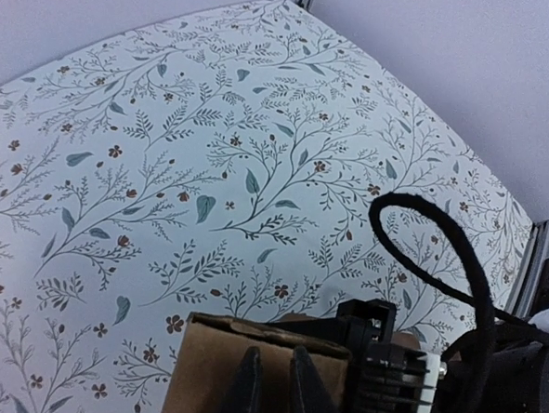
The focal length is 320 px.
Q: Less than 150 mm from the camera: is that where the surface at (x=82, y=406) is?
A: nope
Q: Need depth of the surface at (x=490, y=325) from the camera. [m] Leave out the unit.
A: 0.08
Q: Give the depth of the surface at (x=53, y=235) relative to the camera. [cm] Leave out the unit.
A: 26
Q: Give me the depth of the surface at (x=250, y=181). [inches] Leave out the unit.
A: 14
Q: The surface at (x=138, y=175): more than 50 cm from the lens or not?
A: nope
